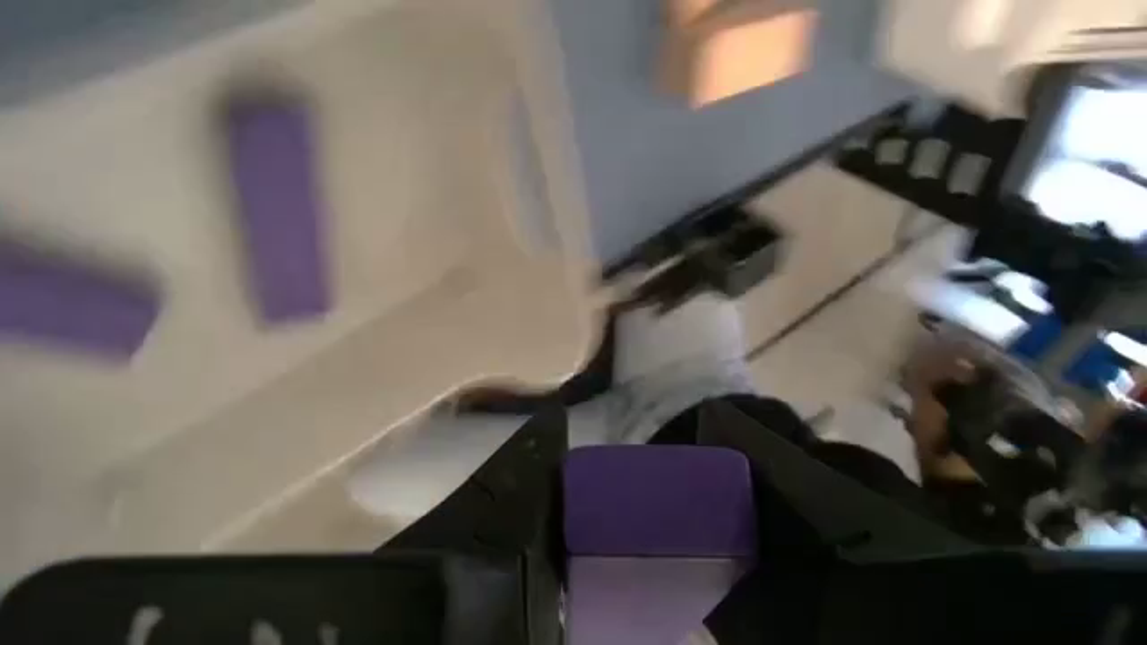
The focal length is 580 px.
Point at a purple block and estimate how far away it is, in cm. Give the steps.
Pixel: (655, 511)
Edges: (565, 544), (755, 544)
Size in pixels = 755 − 565 = 190 px
Physical size ≈ 2.3 cm
Distance from the camera = focal length × physical size ÷ size in pixels = 580 × 2.3 ÷ 190 = 7.0 cm
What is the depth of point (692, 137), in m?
0.305
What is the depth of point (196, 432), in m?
0.221
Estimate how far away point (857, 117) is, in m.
0.384
